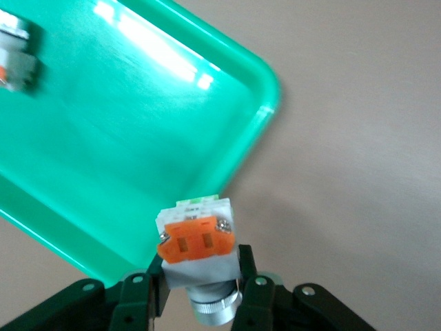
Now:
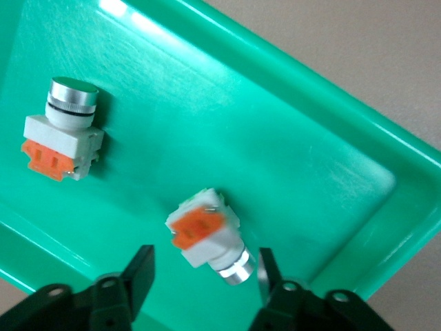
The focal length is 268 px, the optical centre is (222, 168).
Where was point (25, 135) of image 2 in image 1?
out of view
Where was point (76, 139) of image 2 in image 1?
[7, 52]
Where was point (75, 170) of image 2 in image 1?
[8, 81]
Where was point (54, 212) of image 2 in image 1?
out of view
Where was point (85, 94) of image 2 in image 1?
[17, 20]
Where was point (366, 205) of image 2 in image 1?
[229, 113]
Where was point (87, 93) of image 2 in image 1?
[19, 19]
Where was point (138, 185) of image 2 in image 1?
[63, 103]
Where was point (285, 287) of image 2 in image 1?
on the gripper
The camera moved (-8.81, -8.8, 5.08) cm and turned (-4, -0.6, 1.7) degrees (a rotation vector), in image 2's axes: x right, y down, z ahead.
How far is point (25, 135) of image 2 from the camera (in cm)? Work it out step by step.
Match in image 1: out of view, so can't triangulate
Depth: about 16.6 cm
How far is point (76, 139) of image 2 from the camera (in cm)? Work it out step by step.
Match in image 1: (7, 52)
Lens distortion: small
Without the rotation = (7, 52) rotated by (4, 0.6, -1.7) degrees = (1, 37)
Disparity in y = 37 - 139 = -102 px
Pixels from centre = 37 - 168 = -131 px
Depth = (focal length * move down - pixels from centre * move ahead) / disparity = (268 * (-8.8) - (-131) * 5.08) / (-102) = (-2358.4 - (-665.48)) / (-102) = -1692.92 / (-102) = 16.6 cm
